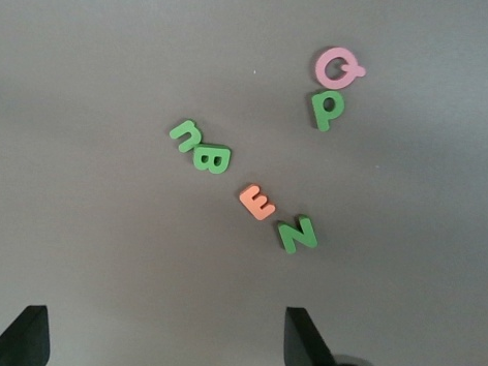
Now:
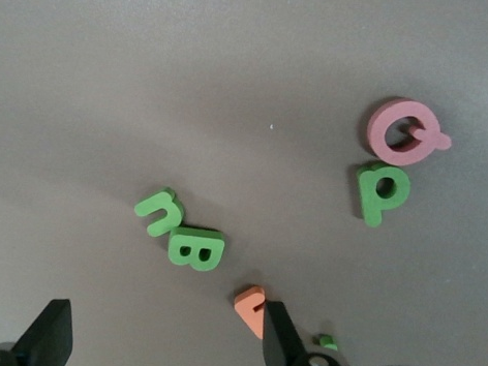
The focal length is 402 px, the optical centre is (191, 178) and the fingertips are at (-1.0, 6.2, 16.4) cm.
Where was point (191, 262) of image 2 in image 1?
[209, 167]
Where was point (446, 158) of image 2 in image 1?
[363, 82]
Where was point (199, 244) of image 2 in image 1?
[213, 153]
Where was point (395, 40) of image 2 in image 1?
[326, 11]
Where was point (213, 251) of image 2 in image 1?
[223, 158]
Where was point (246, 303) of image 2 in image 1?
[247, 194]
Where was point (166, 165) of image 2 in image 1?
[188, 104]
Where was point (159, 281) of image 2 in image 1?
[187, 185]
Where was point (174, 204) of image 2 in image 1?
[195, 128]
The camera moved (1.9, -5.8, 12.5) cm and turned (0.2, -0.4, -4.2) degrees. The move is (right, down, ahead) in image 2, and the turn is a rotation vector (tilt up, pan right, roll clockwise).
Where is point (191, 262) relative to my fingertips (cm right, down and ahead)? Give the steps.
Same point in image 1: (209, 167)
Lens distortion: small
Without the rotation = (209, 167) rotated by (-0.2, 0.4, 4.2) degrees = (213, 170)
Parallax in y = 170 − 262 = -92 px
Pixels from centre = 170 − 178 = -8 px
Depth = (focal length × move down − pixels from centre × move ahead) ÷ parallax = (402 × (-5.8) − (-8) × 12.5) ÷ (-92) = (-2331.6 − (-100)) ÷ (-92) = -2231.6 ÷ (-92) = 24.3 cm
Right of the camera = (x − centre x) × depth ÷ focal length = (191 − 191) × 24.3 ÷ 402 = 0.0 cm
Down from the camera = (y − centre y) × depth ÷ focal length = (262 − 178) × 24.3 ÷ 402 = 5.1 cm
Offset = (right, down, depth) − fingertips = (0.0, 5.1, 24.3) − (-1.0, 6.2, 16.4) = (1.0, -1.1, 7.9) cm
If I closed now, would that point be between the fingertips? no
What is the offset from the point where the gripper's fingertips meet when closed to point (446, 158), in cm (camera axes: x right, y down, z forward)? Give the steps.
Same point in image 1: (363, 82)
Lens distortion: small
Without the rotation = (363, 82) rotated by (-0.2, 0.4, 4.2) degrees = (373, 96)
Parallax in x = 373 − 446 = -73 px
Pixels from centre = 373 − 191 = 182 px
Depth = (focal length × move right − pixels from centre × move ahead) ÷ parallax = (402 × 1.9 − 182 × 12.5) ÷ (-73) = (763.8 − 2275) ÷ (-73) = -1511.2 ÷ (-73) = 20.7 cm
Right of the camera = (x − centre x) × depth ÷ focal length = (446 − 191) × 20.7 ÷ 402 = 13.1 cm
Down from the camera = (y − centre y) × depth ÷ focal length = (158 − 178) × 20.7 ÷ 402 = -1.0 cm
Offset = (right, down, depth) − fingertips = (13.1, -1.0, 20.7) − (-1.0, 6.2, 16.4) = (14.1, -7.2, 4.3) cm
If I closed now, would that point be between the fingertips? no
